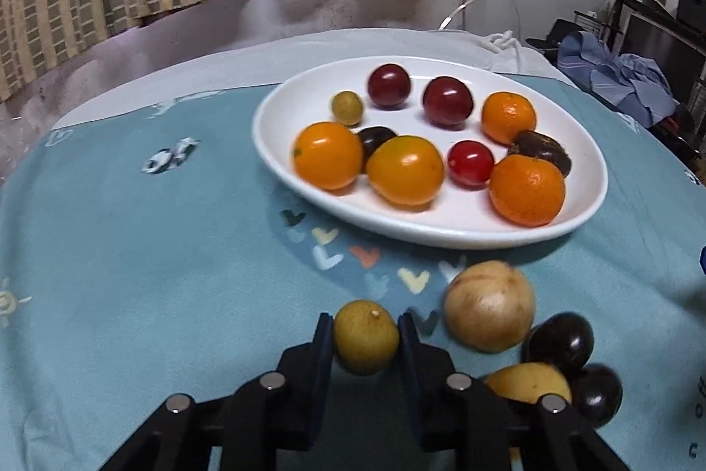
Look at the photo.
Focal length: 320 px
grip width for the tan round fruit at column 365, row 331: 2.3 cm
gripper opening for the yellow-brown round fruit at column 348, row 108: 2.3 cm
farther from lens, the yellow-brown round fruit at column 348, row 108 or the tan round fruit at column 365, row 331: the yellow-brown round fruit
